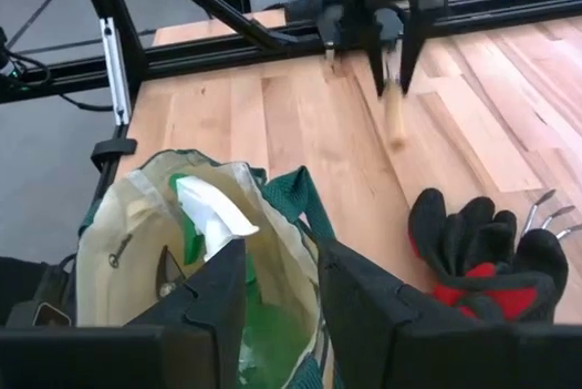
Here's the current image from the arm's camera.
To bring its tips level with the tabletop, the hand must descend 21.5 centimetres.
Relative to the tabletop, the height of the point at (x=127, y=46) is 6.2 centimetres.
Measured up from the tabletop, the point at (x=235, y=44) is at 1.6 centimetres.
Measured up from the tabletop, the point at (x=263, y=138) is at 0.0 centimetres.
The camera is 31.2 centimetres above the tabletop.
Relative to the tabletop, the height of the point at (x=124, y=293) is 10.1 centimetres.
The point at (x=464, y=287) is 5.7 centimetres above the tabletop.
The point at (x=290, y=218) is 16.2 centimetres above the tabletop.
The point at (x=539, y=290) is 4.8 centimetres above the tabletop.
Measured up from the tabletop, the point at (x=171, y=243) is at 9.4 centimetres.
